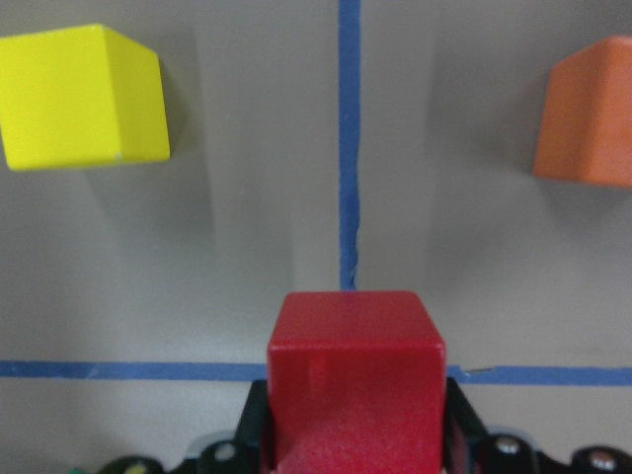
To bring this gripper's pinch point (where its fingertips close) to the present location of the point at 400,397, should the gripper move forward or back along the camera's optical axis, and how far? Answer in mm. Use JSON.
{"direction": "back", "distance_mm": 33}

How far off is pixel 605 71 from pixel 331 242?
0.127m

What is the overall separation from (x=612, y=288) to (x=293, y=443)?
0.168 meters

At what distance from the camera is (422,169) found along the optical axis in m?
0.211

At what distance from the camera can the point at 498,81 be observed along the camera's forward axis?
0.201m

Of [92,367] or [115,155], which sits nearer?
[115,155]

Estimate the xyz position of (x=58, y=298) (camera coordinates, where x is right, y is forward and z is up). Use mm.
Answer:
(-136, 241, -32)

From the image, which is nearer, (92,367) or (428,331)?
(428,331)

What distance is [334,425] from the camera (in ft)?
0.426

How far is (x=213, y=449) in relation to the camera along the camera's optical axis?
0.360 ft

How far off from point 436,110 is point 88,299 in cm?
19.8

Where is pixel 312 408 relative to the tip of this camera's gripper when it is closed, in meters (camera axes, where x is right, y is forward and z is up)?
(-0.013, -0.031, 0.009)

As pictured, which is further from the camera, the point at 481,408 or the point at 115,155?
the point at 481,408

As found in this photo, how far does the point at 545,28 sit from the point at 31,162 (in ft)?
0.717

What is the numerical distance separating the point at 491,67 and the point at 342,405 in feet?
0.515

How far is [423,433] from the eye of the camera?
129mm

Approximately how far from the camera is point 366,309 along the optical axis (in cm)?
15.5

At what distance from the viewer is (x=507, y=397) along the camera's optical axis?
0.226 m

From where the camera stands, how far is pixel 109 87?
0.561 ft

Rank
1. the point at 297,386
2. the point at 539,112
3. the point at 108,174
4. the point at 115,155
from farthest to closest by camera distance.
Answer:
the point at 108,174, the point at 539,112, the point at 115,155, the point at 297,386

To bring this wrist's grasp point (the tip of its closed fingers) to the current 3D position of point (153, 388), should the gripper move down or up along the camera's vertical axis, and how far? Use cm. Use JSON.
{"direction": "down", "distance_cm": 2.3}

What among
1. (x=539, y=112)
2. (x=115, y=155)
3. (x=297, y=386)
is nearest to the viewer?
(x=297, y=386)

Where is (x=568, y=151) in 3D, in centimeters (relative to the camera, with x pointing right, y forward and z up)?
(9.4, 17.3, 3.2)

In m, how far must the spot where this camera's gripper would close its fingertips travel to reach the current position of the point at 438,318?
0.080

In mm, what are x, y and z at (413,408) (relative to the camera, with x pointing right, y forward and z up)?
(26, 128, -48)

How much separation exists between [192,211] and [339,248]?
0.074 metres

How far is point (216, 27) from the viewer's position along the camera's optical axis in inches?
8.20
